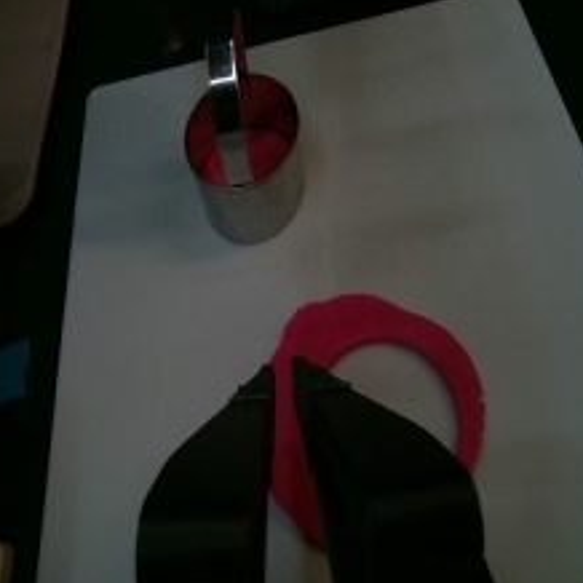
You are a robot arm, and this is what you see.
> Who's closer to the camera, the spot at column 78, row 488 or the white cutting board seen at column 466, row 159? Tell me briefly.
It's the spot at column 78, row 488.
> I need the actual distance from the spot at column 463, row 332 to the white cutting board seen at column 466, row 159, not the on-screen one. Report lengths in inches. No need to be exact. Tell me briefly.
approx 3 inches
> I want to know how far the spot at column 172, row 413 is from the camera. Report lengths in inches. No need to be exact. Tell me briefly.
The depth is 8 inches.
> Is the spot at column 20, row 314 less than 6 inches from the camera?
No.
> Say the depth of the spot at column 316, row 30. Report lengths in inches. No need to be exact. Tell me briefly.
Its depth is about 11 inches.
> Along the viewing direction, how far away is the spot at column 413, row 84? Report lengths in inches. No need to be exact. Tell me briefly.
Close to 10 inches.
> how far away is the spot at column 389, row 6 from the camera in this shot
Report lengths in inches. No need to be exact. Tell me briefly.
About 11 inches.
